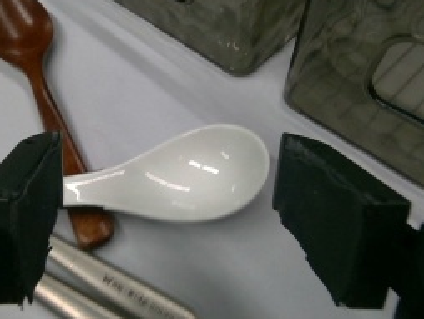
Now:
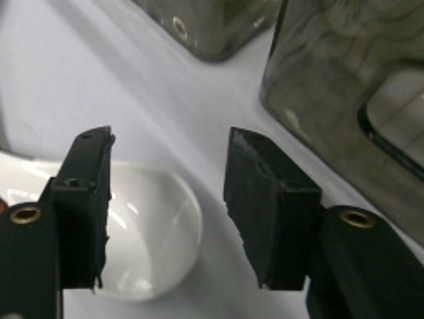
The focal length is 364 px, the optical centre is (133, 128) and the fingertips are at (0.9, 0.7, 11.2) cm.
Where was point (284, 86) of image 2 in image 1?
[304, 85]
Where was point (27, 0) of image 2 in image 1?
[80, 39]
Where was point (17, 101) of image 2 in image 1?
[85, 113]
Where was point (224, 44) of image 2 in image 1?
[251, 60]
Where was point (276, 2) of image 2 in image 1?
[288, 27]
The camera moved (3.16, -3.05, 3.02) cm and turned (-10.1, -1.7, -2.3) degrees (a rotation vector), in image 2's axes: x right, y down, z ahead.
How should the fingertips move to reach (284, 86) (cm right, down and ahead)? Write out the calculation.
Match in image 1: (304, 85)
Lens distortion: small
With the camera's turn undone = (304, 85) rotated by (10.1, 1.7, 2.3) degrees = (327, 24)
Shift in y = 24 − 86 = -62 px
Pixels from centre = 24 − 128 = -104 px
Depth = (focal length × move down − pixels from centre × move ahead) ÷ shift = (364 × (-3.05) − (-104) × 3.02) ÷ (-62) = (-1110.2 − (-314.08)) ÷ (-62) = -796.12 ÷ (-62) = 12.8 cm
Right of the camera = (x − centre x) × depth ÷ focal length = (284 − 133) × 12.8 ÷ 364 = 5.3 cm
Down from the camera = (y − centre y) × depth ÷ focal length = (86 − 128) × 12.8 ÷ 364 = -1.5 cm
From the fingertips = (right, down, depth) − fingertips = (5.3, -1.5, 12.8) − (0.9, 0.7, 11.2) = (4.4, -2.2, 1.6) cm
Would closing now pinch that exact spot? no
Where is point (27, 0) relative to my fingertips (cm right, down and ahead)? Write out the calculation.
Match in image 1: (80, 39)
Lens distortion: small
With the camera's turn undone = (80, 39) rotated by (10.1, 1.7, 2.3) degrees = (93, -34)
Shift in x = 93 − 27 = 66 px
Pixels from centre = 93 − 133 = -40 px
Depth = (focal length × move right − pixels from centre × move ahead) ÷ shift = (364 × 3.16 − (-40) × 3.02) ÷ 66 = (1150.24 − (-120.8)) ÷ 66 = 1271.04 ÷ 66 = 19.3 cm
Right of the camera = (x − centre x) × depth ÷ focal length = (27 − 133) × 19.3 ÷ 364 = -5.6 cm
Down from the camera = (y − centre y) × depth ÷ focal length = (0 − 128) × 19.3 ÷ 364 = -6.8 cm
From the fingertips = (right, down, depth) − fingertips = (-5.6, -6.8, 19.3) − (0.9, 0.7, 11.2) = (-6.5, -7.5, 8.1) cm
Would closing now pinch that exact spot? no
